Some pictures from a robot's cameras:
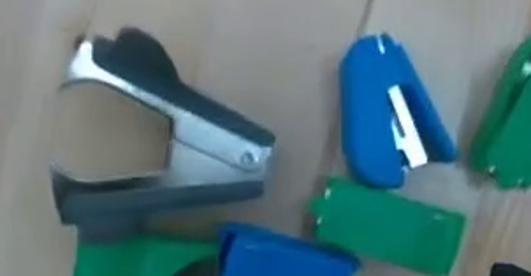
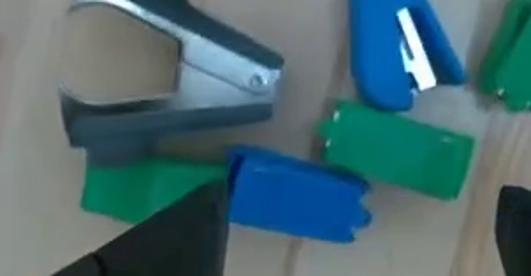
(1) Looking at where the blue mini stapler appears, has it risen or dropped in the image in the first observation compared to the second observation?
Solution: dropped
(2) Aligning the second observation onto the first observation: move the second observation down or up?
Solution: down
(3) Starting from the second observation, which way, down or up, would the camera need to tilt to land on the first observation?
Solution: up
